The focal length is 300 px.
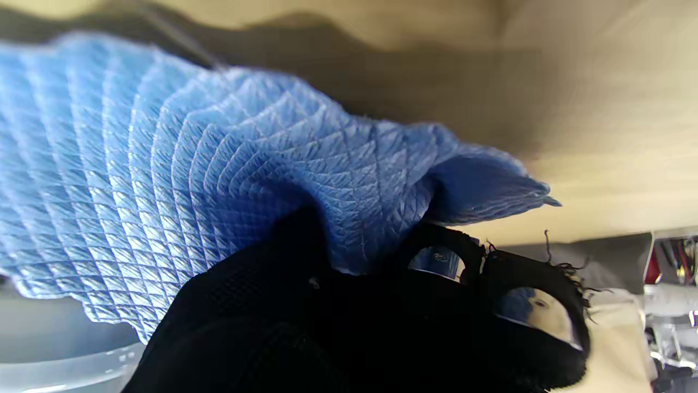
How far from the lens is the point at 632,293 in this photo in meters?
0.514

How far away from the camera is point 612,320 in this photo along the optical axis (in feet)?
1.693

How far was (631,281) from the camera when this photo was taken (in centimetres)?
51.6

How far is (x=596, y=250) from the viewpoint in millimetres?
539

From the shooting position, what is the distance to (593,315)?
20.75 inches

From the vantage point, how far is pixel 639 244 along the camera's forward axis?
519mm

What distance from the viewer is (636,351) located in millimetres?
492

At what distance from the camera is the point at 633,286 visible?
514 millimetres

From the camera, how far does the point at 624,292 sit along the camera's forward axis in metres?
0.515
